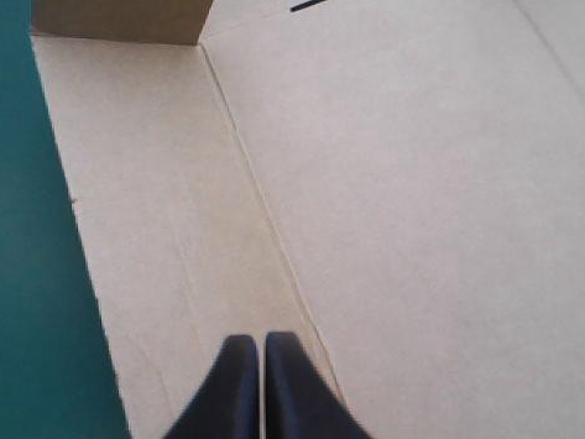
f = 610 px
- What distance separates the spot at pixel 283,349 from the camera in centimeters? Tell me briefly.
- About 10.7 cm from the camera.
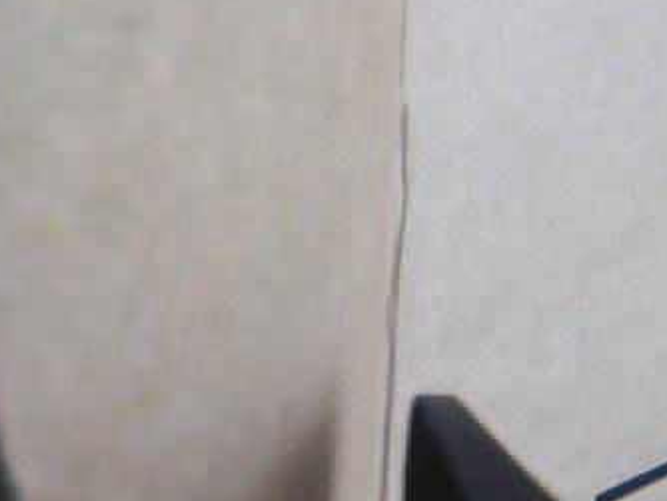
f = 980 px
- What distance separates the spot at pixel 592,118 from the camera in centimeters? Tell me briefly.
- About 17.9 cm from the camera.
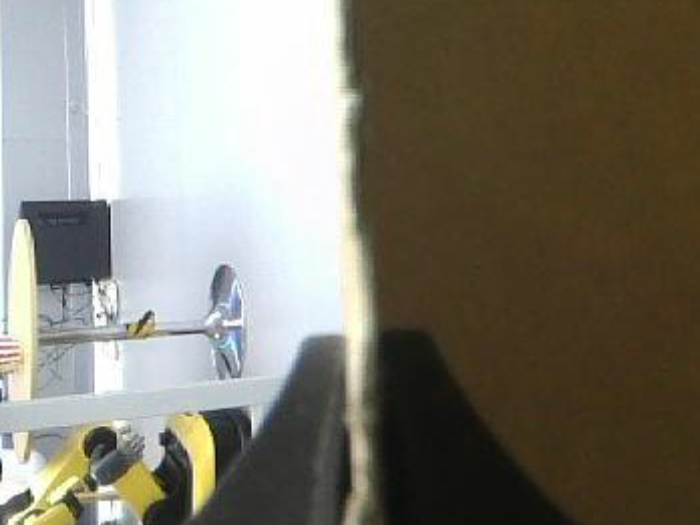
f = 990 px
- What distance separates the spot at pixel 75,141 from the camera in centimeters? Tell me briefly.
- About 439.0 cm from the camera.
